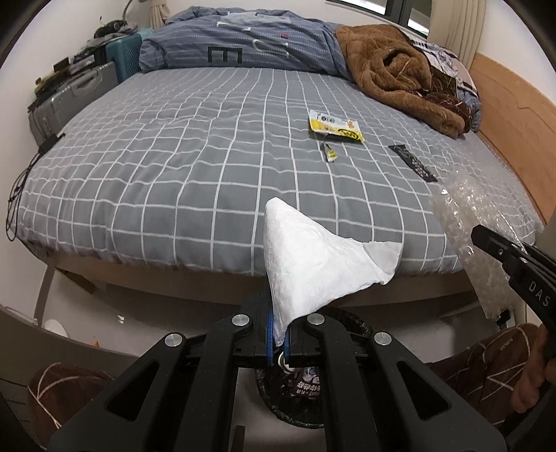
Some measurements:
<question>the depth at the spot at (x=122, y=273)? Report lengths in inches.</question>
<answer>13.2 inches</answer>
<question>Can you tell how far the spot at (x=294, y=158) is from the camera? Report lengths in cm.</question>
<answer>30.8 centimeters</answer>
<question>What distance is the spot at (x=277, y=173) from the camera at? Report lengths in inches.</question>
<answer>10.9 inches</answer>
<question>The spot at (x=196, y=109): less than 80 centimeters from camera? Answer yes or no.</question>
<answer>yes</answer>
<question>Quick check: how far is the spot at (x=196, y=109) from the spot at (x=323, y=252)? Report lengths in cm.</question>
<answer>44.8 centimeters</answer>
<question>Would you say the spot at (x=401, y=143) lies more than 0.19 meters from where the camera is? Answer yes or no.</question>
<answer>yes</answer>
